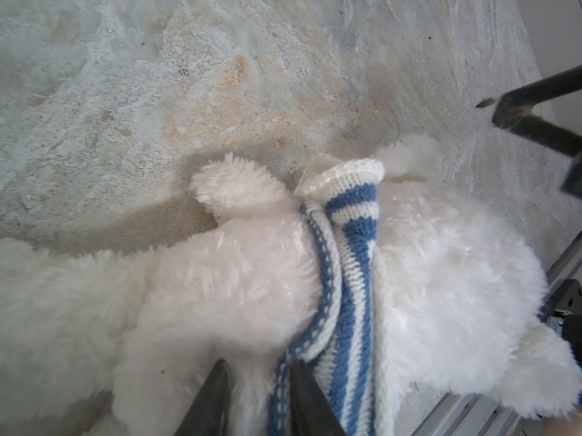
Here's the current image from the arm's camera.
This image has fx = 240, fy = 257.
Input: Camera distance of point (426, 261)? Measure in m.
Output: 0.116
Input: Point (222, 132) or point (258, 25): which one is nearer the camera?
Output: point (222, 132)
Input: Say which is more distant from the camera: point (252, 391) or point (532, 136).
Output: point (532, 136)
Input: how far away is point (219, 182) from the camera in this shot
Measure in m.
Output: 0.129
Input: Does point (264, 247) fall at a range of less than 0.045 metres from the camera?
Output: No.
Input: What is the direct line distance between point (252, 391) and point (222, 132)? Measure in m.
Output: 0.152
